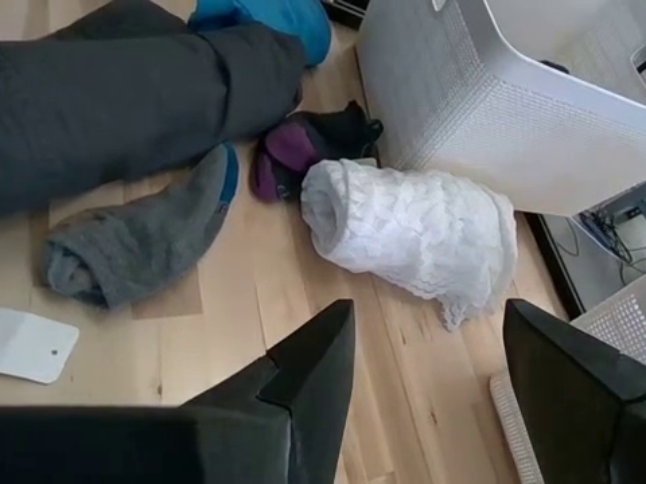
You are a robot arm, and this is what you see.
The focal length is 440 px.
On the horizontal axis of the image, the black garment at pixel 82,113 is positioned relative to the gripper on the left.
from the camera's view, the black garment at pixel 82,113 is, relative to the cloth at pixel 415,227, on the left.
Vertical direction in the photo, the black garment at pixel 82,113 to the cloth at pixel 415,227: down.
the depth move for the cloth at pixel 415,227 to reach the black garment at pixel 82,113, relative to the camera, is closer
